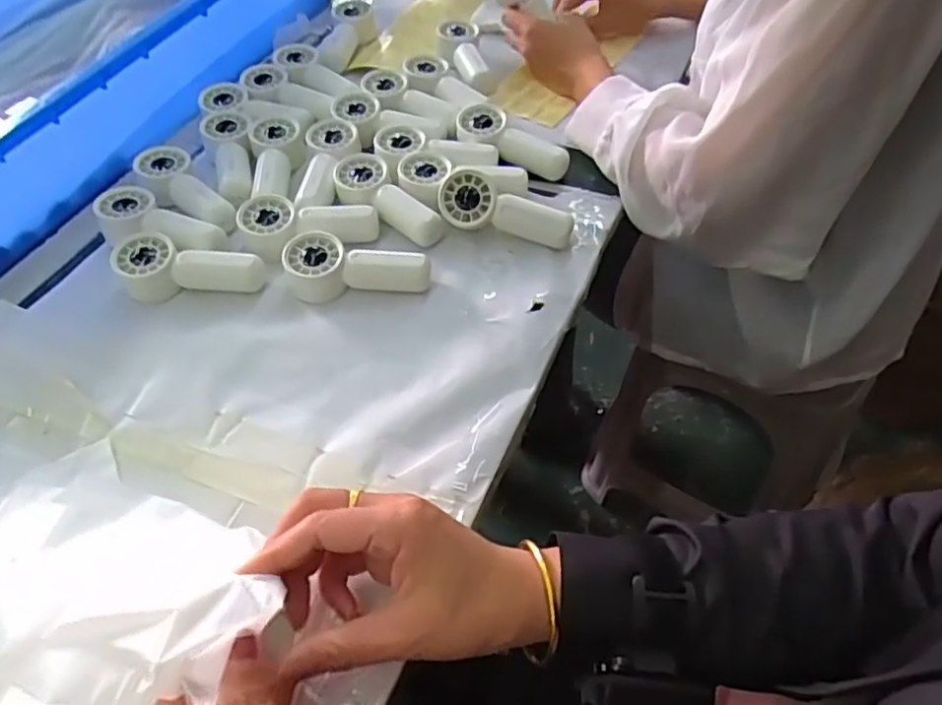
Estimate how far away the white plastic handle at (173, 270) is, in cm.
51.6
